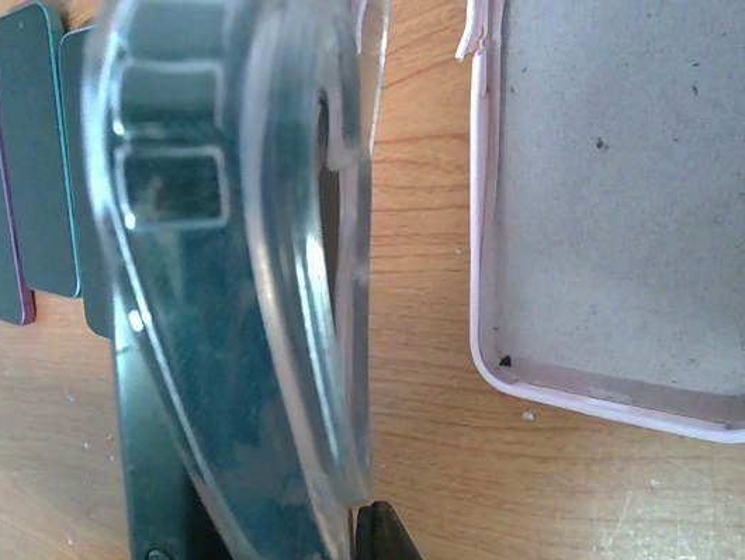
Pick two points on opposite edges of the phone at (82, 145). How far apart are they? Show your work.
Physical size ~ 14.6 cm
Edge pixels: (73, 32), (97, 334)
Apparent size = sqrt((97 - 73)**2 + (334 - 32)**2) = 303 px
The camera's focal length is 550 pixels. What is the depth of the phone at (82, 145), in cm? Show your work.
Distance = focal length * physical size / apparent size = 550 * 14.6 / 303 = 26.5 cm
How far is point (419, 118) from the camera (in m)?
0.167
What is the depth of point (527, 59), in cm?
14.1
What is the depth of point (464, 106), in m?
0.158
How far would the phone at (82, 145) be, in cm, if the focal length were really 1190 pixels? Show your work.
Distance = focal length * physical size / apparent size = 1190 * 14.6 / 303 = 57.3 cm
